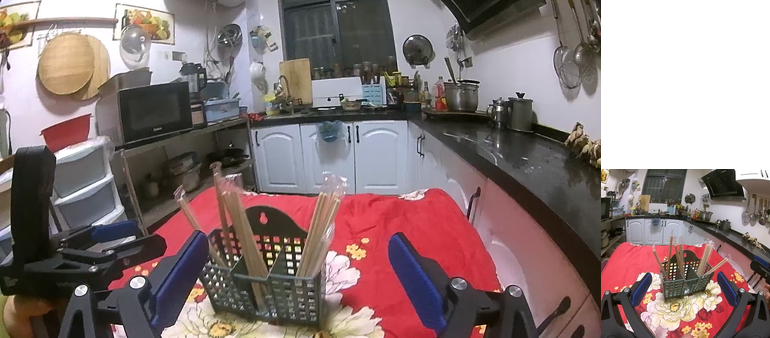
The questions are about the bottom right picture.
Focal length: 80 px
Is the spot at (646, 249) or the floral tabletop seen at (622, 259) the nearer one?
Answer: floral tabletop seen at (622, 259)
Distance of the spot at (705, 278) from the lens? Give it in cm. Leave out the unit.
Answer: 27.0
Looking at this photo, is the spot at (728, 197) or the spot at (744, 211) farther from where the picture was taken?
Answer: spot at (728, 197)
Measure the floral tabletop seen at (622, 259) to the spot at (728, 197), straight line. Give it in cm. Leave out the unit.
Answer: 157.7
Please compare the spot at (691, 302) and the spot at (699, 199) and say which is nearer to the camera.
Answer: spot at (691, 302)
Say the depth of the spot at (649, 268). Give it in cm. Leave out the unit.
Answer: 36.7
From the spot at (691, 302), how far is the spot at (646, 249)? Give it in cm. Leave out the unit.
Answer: 44.6
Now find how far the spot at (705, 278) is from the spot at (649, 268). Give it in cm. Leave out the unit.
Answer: 27.2
